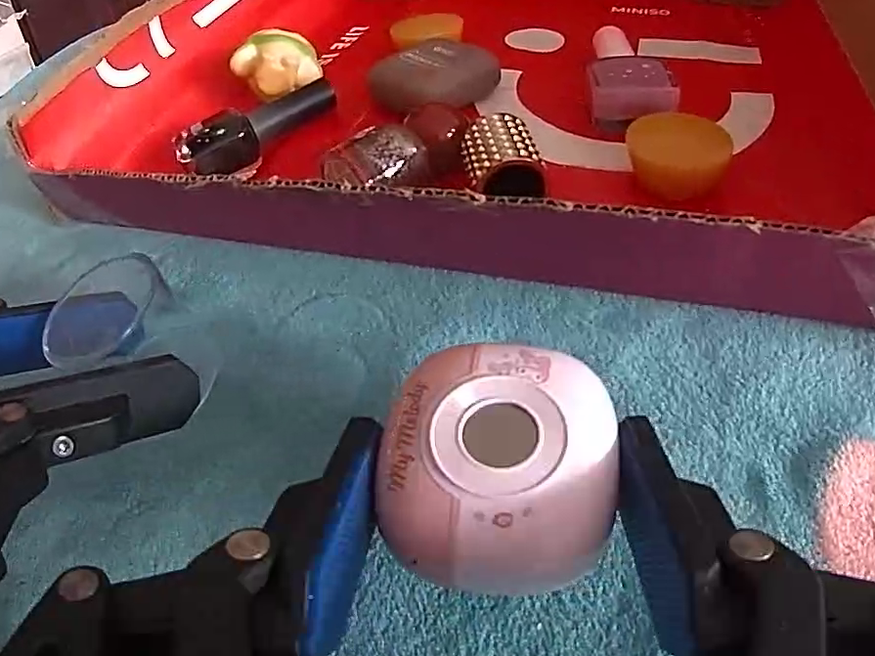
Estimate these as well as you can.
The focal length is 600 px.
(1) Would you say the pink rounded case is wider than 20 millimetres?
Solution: yes
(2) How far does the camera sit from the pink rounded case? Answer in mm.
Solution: approx. 98 millimetres
